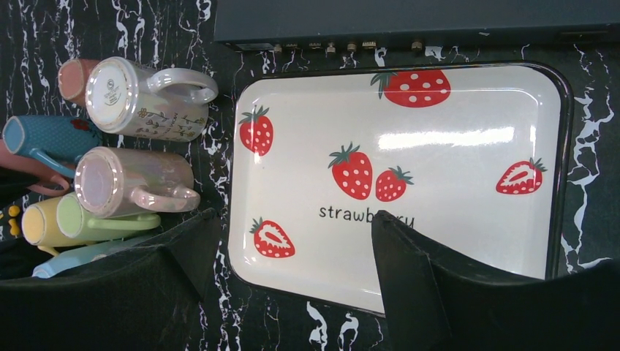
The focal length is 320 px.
Question: To line up with the dark box at (409, 18), should the gripper slide right or left?
Answer: Right.

Question: Is the strawberry tray at (453, 219) more than 40 centimetres from the gripper's fingertips in a straight line? (Y/N)
Answer: N.

Question: Considering only the vertical axis of the image, is the dark box at (409, 18) down or up from the strawberry tray at (453, 219)?
Answer: Up.

